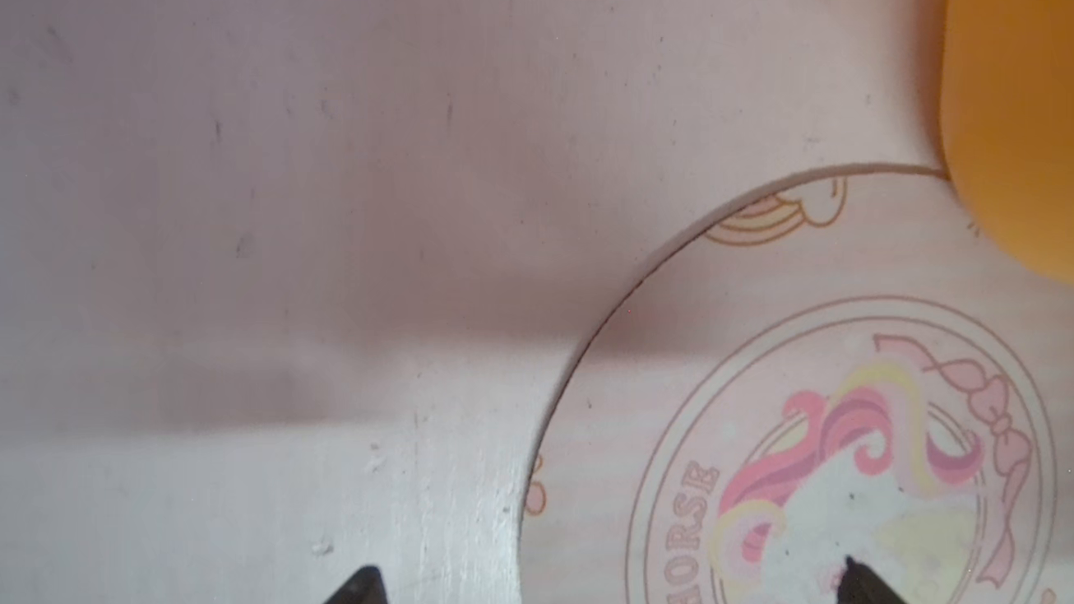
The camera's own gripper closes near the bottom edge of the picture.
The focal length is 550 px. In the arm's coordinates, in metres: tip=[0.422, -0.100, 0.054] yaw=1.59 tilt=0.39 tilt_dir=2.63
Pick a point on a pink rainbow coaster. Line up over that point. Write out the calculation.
Pink rainbow coaster: pixel (837, 391)
Spot straight below the gripper: (571, 492)
Offset right in the picture ≈ 0.068 m
Offset up in the picture ≈ 0.020 m
Picture right, in the arm's axes = (cos(yaw), sin(yaw)) = (cos(1.59), sin(1.59)) = (-0.019, 1.000)
Picture up, in the arm's axes = (-sin(yaw), cos(yaw)) = (-1.000, -0.019)
Move = offset right × picture right + offset up × picture up = 0.068 × (-0.019, 1.000) + 0.020 × (-1.000, -0.019) = (-0.021, 0.068) m
New position = tip + move = (0.422, -0.100) + (-0.021, 0.068) = (0.401, -0.032) m
Length of the move = √((-0.021)² + 0.068²) = 0.071 m
Lined up before moving (within 0.02 m)? 0.071 ≥ 0.02, so no
